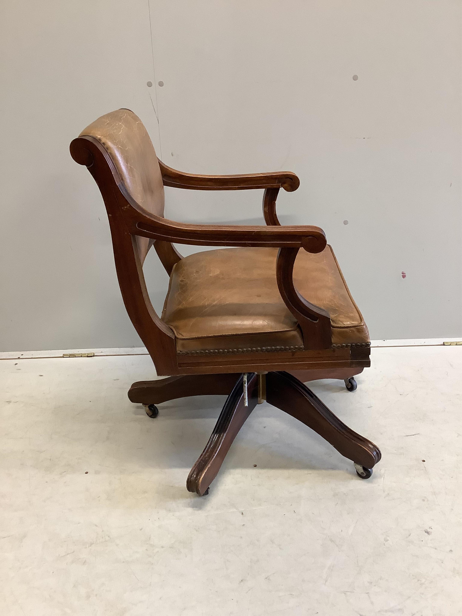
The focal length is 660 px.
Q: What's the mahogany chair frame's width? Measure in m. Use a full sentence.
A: Measured across, the mahogany chair frame comes to 0.60 m.
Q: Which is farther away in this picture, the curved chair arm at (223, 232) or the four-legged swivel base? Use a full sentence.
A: Of the curved chair arm at (223, 232) and the four-legged swivel base, the more remote from the camera is the four-legged swivel base.
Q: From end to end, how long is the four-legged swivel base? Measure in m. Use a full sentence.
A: The overall length of the four-legged swivel base works out to 0.72 m.
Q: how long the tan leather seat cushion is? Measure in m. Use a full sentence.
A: A ruler laid along the tan leather seat cushion would read about 0.48 m.
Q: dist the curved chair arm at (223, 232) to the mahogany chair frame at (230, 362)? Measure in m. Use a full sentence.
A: Between the curved chair arm at (223, 232) and the mahogany chair frame at (230, 362), the distance is 0.33 m.
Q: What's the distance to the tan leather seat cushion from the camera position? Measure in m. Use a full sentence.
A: The camera's distance to the tan leather seat cushion comes out to 1.67 m.
